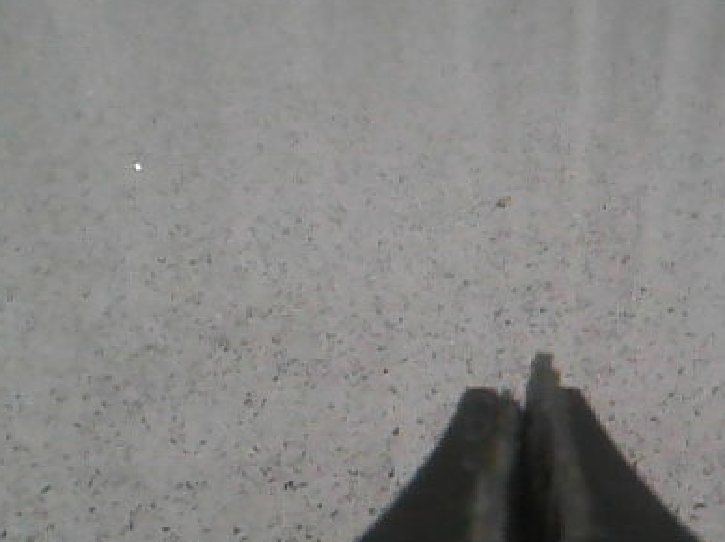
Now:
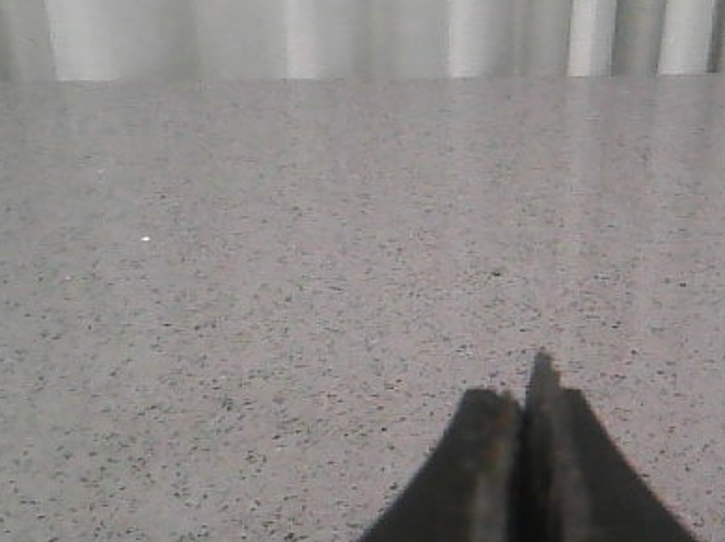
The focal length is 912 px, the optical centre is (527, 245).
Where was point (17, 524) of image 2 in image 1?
[10, 472]
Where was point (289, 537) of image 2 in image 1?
[289, 485]
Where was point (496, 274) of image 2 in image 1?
[501, 205]
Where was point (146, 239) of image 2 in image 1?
[138, 167]
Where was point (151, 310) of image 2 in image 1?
[145, 243]
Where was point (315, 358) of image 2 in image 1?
[314, 295]
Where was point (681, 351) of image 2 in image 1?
[691, 286]
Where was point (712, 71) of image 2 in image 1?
out of view
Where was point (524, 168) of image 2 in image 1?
[530, 88]
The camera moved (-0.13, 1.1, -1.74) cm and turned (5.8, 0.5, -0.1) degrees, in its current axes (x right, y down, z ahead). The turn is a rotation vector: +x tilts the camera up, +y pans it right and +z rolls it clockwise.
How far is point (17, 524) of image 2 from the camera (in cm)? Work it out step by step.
In image 1: (10, 472)
Lens distortion: small
With the camera's turn undone = (10, 472) rotated by (-5.8, -0.5, 0.1) degrees = (-17, 573)
Parallax in y = 573 - 524 = 49 px
Pixels from centre = 573 - 245 = 328 px
Depth = (focal length × move down - pixels from centre × move ahead) / parallax = (912 × 1.1 - 328 × (-1.74)) / 49 = (1003.2 - (-570.72)) / 49 = 1573.92 / 49 = 32.1 cm
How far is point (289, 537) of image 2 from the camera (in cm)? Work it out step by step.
In image 1: (289, 485)
Lens distortion: small
With the camera's turn undone = (289, 485) rotated by (-5.8, -0.5, 0.1) degrees = (272, 587)
Parallax in y = 587 - 537 = 50 px
Pixels from centre = 587 - 245 = 342 px
Depth = (focal length × move down - pixels from centre × move ahead) / parallax = (912 × 1.1 - 342 × (-1.74)) / 50 = (1003.2 - (-595.08)) / 50 = 1598.28 / 50 = 32.0 cm
